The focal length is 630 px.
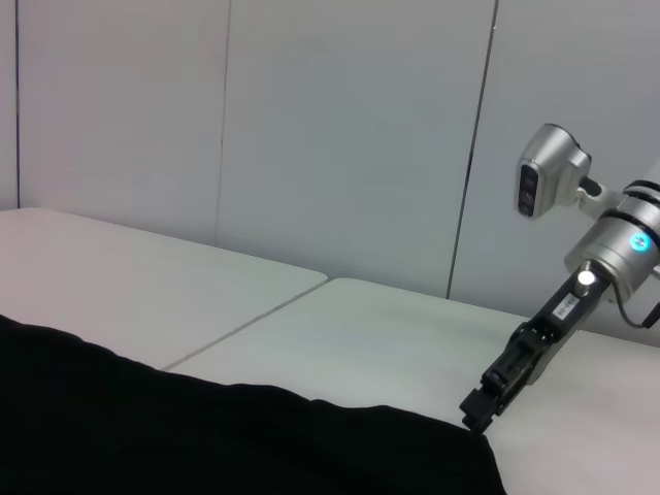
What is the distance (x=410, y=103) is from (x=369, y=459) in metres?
0.56

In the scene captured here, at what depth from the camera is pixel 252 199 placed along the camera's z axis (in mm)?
987

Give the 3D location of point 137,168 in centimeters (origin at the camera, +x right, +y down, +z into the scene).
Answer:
(-30.8, -13.8, 105.0)

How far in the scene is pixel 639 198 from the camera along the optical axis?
537mm

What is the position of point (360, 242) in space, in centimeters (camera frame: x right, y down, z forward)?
(5.6, -1.3, 93.4)

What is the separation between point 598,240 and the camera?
525mm

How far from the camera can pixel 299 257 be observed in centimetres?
97.6

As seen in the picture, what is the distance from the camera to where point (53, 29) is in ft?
3.44

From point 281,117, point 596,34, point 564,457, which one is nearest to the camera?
point 564,457

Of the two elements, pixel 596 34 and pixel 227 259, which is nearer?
pixel 596 34

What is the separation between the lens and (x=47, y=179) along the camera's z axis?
1.12 metres

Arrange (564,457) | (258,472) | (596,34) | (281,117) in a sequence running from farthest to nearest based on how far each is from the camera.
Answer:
(281,117)
(596,34)
(564,457)
(258,472)

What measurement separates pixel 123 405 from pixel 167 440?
2.49 inches

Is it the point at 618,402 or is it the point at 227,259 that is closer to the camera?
the point at 618,402

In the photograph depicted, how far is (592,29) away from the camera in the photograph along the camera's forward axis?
0.77 meters

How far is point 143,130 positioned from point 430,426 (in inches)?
29.04

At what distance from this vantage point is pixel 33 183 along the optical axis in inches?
44.41

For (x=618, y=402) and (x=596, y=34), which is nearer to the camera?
(x=618, y=402)

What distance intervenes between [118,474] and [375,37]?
66.8 cm

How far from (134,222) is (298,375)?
1.941 feet

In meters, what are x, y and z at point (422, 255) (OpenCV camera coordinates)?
(0.143, 0.005, 0.903)

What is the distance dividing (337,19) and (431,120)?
0.637ft

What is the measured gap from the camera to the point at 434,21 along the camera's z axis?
32.98 inches
